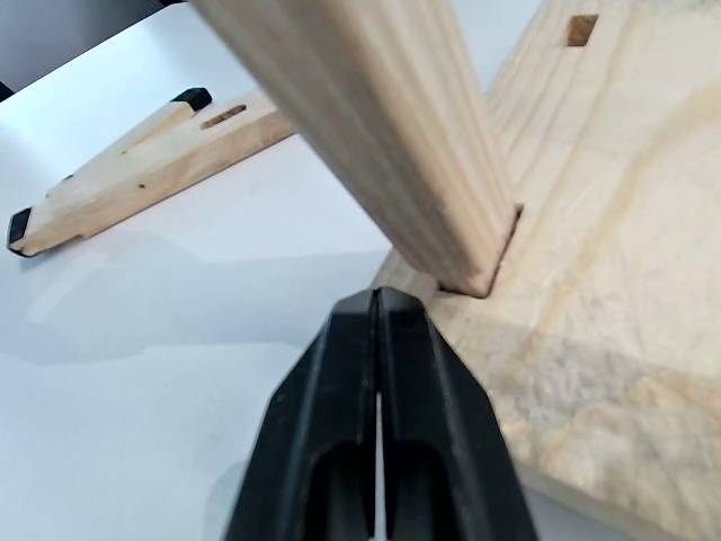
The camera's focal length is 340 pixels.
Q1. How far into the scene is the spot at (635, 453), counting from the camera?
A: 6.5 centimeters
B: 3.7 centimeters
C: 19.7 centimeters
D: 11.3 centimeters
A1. A

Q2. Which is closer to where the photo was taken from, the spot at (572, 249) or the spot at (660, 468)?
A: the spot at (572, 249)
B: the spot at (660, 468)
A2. B

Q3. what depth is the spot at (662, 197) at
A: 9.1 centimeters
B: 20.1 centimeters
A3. A

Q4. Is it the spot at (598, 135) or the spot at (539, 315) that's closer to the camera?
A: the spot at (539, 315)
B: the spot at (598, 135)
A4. A

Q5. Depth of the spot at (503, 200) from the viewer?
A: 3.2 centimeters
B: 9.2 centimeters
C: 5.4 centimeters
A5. B

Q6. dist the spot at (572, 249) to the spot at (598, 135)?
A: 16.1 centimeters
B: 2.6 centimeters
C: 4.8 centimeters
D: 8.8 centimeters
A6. C

